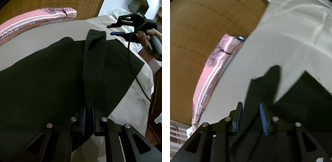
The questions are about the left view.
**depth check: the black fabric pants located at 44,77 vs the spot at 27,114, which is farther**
The black fabric pants located at 44,77.

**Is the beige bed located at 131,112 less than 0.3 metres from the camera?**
Yep.

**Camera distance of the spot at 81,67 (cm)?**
~16.5 centimetres.

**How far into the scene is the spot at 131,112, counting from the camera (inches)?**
~5.4 inches.

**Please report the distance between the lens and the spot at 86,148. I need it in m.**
~0.085 metres.

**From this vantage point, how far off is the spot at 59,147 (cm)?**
~3.9 centimetres.

